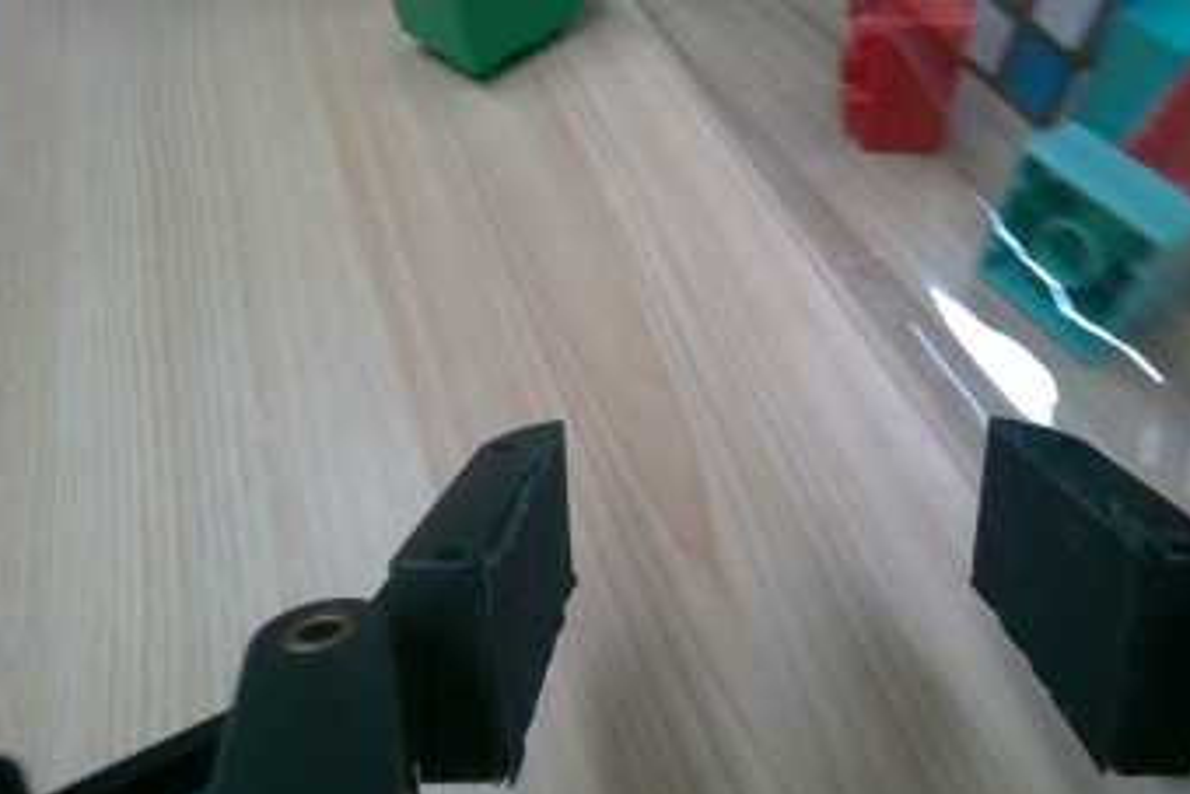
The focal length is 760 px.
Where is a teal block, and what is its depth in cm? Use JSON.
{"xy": [1114, 232], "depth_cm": 13.4}
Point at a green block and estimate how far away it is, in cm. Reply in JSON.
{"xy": [495, 40], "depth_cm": 18.9}
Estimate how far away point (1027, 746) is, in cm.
11.0
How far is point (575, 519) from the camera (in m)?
0.13
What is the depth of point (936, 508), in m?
0.13
